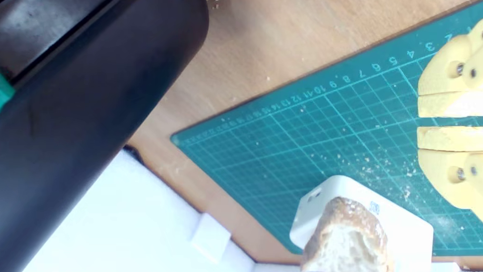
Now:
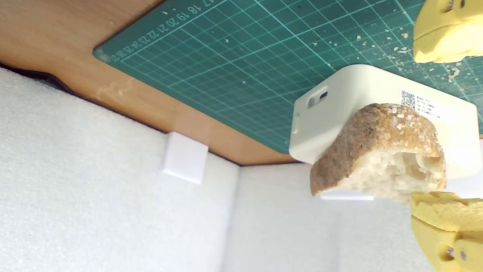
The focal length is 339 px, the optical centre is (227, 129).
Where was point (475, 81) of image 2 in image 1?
[424, 203]
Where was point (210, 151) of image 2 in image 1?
[231, 239]
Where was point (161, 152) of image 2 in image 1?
[193, 227]
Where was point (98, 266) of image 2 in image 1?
out of view
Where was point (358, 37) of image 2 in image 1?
[339, 155]
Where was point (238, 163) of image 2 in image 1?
[254, 259]
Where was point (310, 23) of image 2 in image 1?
[308, 141]
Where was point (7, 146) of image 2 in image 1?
[91, 189]
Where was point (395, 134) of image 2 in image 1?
[346, 216]
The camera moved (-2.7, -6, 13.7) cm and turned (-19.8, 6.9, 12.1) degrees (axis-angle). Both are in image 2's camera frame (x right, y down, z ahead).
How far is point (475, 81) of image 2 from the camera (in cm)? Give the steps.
Match in image 1: (424, 203)
Lens distortion: small
Without the rotation = (424, 203) rotated by (19.8, -6.9, -12.1) degrees = (372, 48)
Disparity in x = 372 - 475 = -103 px
Pixels from centre = 372 - 227 = 145 px
Depth = (focal length * move right - pixels from centre * move ahead) / disparity = (339 * (-2.7) - 145 * 13.7) / (-103) = (-915.3 - 1986.5) / (-103) = -2901.8 / (-103) = 28.2 cm
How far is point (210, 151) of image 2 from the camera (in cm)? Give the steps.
Match in image 1: (231, 239)
Lens distortion: small
Without the rotation = (231, 239) rotated by (19.8, -6.9, -12.1) degrees = (201, 120)
Disparity in y = 120 - 151 = -31 px
Pixels from centre = 120 - 129 = -9 px
Depth = (focal length * move down - pixels from centre * move ahead) / disparity = (339 * (-6) - (-9) * 13.7) / (-31) = (-2034 - (-123.3)) / (-31) = -1910.7 / (-31) = 61.6 cm
